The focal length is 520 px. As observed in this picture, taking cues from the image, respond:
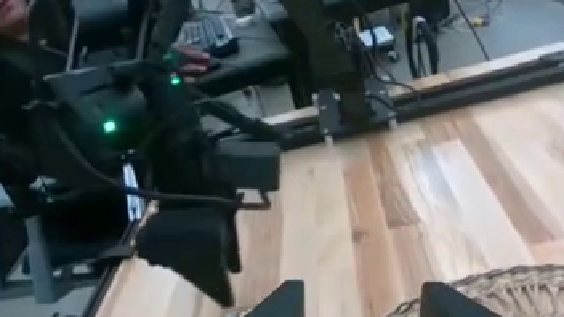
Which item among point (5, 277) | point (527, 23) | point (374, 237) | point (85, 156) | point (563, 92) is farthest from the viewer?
point (527, 23)

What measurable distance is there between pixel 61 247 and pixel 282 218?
3.088ft

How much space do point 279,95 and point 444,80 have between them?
444mm

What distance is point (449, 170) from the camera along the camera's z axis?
2.208 feet

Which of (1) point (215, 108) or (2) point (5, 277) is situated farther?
(2) point (5, 277)

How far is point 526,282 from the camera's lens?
17.82 inches

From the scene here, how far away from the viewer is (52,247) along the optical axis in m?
1.396

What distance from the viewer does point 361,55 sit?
81.3 centimetres

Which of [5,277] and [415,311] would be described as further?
[5,277]

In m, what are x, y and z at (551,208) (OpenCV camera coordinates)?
(0.293, 0.054, 0.541)

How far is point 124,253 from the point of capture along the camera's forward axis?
72.1 centimetres

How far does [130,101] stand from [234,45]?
0.969 meters

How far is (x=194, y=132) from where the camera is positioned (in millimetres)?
425

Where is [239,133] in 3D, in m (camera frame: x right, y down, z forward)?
(-0.074, -0.042, 0.946)

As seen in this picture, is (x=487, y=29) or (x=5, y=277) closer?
(x=5, y=277)

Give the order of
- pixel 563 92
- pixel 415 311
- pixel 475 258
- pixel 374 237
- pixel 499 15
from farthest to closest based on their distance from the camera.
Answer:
pixel 499 15
pixel 563 92
pixel 374 237
pixel 475 258
pixel 415 311

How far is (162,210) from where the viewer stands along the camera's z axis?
422 millimetres

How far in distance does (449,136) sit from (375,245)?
0.858 feet

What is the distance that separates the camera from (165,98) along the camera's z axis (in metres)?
0.409

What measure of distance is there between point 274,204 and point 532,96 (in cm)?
43.5

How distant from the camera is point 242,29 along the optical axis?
1.496 metres

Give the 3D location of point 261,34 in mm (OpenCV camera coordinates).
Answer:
(-49, -320, 1397)

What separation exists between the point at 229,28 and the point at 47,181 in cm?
75.0
